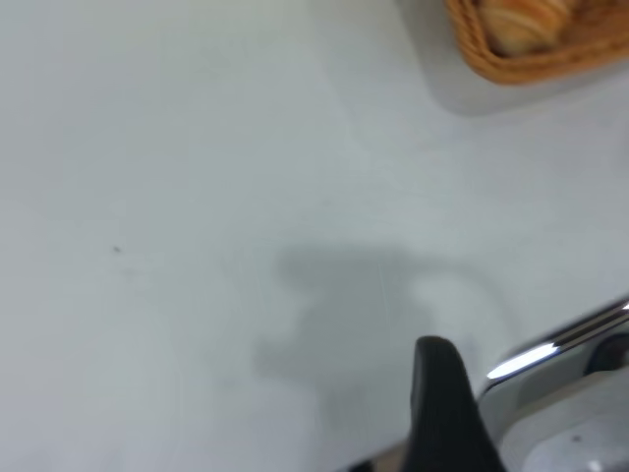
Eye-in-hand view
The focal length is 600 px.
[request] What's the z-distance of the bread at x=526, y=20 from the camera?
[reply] 39.0cm
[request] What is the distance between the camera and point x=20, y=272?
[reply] 47.4cm
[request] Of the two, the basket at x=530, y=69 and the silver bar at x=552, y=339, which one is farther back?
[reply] The silver bar
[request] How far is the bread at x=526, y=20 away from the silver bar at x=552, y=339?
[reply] 22.5cm
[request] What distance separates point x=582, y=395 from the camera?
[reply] 42.5cm
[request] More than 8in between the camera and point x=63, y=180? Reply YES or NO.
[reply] YES
